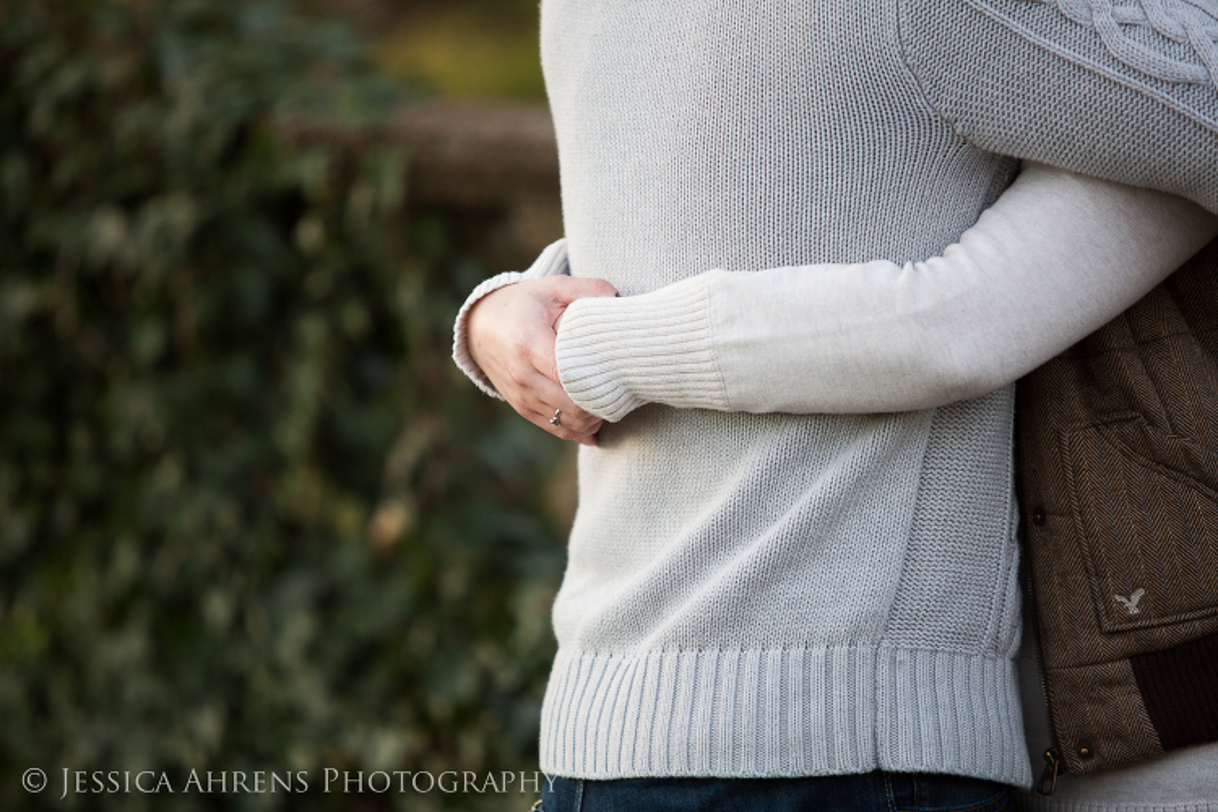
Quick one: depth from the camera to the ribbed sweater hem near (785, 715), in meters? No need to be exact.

Close to 1.03 meters.

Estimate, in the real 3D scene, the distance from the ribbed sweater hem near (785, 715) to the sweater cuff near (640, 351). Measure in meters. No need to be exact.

I get 0.25 meters.

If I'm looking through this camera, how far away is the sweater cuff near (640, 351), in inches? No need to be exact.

Roughly 41 inches.

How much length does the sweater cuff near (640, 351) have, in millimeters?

100 millimeters end to end.

